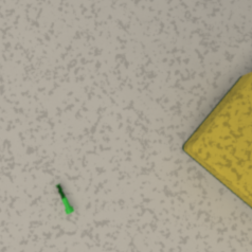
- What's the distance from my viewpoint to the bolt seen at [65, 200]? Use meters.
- Close to 0.425 m.
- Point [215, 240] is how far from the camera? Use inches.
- Around 17.3 in.
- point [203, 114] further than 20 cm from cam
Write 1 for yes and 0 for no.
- 1
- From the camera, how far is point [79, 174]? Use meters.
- I'd estimate 0.432 m.
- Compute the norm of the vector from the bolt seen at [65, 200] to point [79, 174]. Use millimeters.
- Best guess: 22 mm.
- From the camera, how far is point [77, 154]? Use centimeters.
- It's roughly 43.2 cm from the lens.
